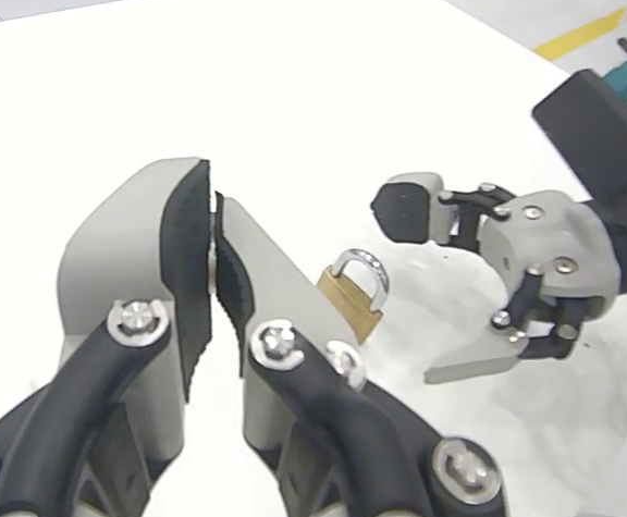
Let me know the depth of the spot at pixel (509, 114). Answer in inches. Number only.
23.2
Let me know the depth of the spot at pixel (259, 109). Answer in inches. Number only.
18.5
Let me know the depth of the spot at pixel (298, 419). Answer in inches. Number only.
3.1
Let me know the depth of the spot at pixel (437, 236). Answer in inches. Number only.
14.1
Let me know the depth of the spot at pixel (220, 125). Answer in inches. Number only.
17.4
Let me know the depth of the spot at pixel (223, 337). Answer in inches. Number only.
12.3
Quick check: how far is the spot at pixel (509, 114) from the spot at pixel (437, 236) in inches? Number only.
11.9
